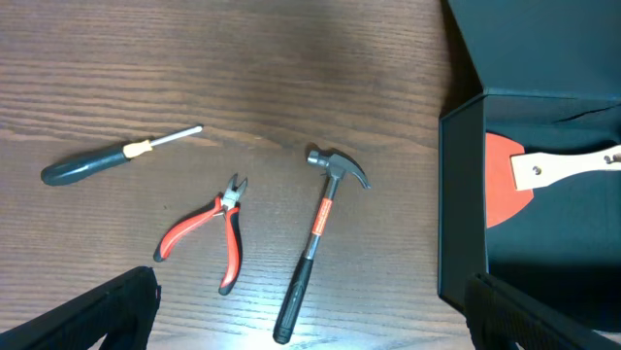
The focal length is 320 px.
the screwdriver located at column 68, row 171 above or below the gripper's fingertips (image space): Above.
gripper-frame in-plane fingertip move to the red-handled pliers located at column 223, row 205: Left: 3.3 inches / down: 3.4 inches.
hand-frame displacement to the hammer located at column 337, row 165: Right: 0.9 inches / down: 2.2 inches / forward: 8.3 inches.
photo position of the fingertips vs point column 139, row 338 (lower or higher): Higher.
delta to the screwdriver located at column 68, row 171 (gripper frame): Left: 8.8 inches / down: 2.0 inches / forward: 7.4 inches.
